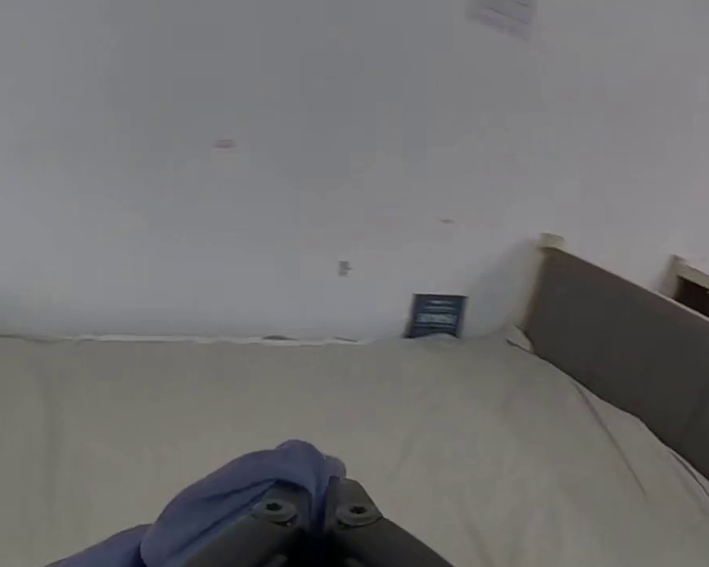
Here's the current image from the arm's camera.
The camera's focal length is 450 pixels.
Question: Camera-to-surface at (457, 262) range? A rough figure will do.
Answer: The surface at (457, 262) sits about 129cm away.

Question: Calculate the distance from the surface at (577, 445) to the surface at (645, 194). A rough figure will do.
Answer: It comes to 112cm.

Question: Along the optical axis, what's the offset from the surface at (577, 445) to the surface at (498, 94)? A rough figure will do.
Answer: About 34cm.

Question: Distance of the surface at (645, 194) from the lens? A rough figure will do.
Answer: Around 145cm.

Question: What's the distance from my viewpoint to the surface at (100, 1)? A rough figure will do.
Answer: Estimated at 77cm.

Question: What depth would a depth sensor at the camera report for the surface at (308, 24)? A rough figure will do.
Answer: Close to 94cm.

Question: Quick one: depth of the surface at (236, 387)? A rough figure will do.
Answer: Close to 87cm.

